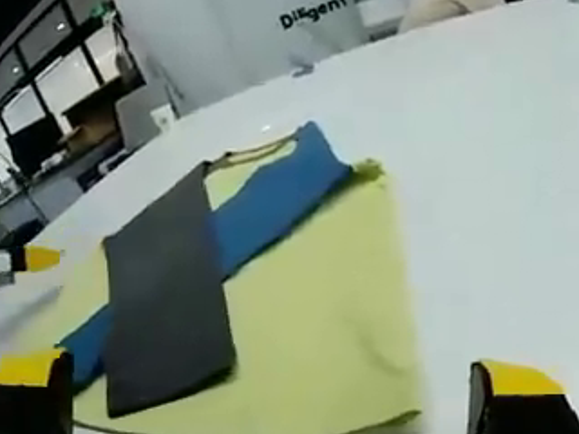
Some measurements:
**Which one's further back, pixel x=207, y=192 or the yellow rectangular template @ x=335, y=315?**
pixel x=207, y=192

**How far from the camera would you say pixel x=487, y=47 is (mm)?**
541mm

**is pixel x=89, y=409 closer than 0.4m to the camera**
yes

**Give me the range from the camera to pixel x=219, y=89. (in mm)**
2665mm

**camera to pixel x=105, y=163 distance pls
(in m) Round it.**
2.32m

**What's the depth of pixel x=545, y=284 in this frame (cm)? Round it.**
16cm

